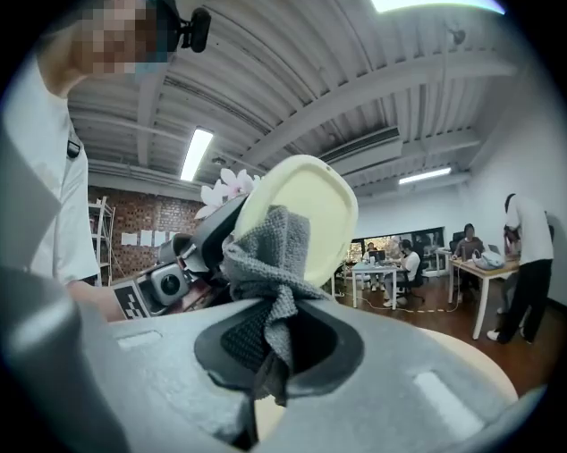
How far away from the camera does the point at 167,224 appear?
224.7 centimetres

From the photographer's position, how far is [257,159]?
2098mm

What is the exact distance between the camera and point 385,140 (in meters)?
1.53

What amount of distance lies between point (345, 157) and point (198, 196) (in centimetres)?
312.9

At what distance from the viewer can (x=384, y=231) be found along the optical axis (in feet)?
11.81

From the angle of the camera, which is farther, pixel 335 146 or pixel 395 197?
pixel 395 197

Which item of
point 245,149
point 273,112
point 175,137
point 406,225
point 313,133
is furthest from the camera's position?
point 406,225

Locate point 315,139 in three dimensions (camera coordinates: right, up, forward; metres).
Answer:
(0.544, 1.491, 2.060)

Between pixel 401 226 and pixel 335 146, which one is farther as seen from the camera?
pixel 401 226

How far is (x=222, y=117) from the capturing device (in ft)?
4.85

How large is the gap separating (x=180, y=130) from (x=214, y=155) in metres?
0.77

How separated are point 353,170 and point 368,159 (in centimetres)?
40.1

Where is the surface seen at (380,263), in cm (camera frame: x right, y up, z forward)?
(184.0, -69.4, 219.4)

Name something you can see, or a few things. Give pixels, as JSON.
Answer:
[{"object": "grey cloth", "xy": [268, 255]}, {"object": "pot", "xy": [306, 207]}]

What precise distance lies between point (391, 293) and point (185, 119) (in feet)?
14.04

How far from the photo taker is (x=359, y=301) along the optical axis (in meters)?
2.33

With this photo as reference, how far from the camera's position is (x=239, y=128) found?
1.72 metres

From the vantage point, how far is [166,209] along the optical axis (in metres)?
2.26
